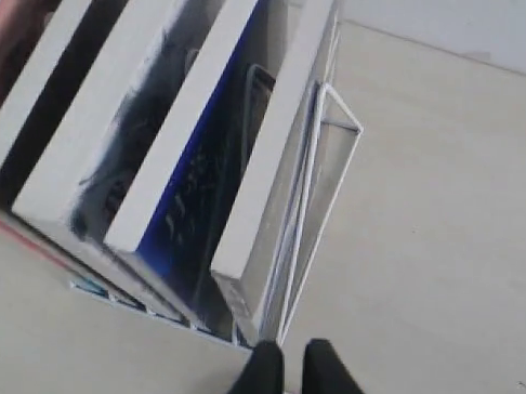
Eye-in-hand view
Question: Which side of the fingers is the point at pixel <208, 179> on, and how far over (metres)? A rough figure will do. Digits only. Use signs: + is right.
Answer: -0.04

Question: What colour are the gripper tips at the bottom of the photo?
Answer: Black

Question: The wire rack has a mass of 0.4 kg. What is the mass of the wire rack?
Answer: The wire rack has a mass of 0.4 kg.

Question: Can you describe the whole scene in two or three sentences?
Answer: Several box-like or book-like items stand side by side in a wire rack on a pale, plain surface. Their narrow sides are whitish, with darker faces between them. Dark gripper tips show at the bottom edge of the photo.

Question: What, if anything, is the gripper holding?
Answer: Nothing that can be seen

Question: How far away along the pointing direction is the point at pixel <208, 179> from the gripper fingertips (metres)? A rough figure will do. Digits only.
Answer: 0.12

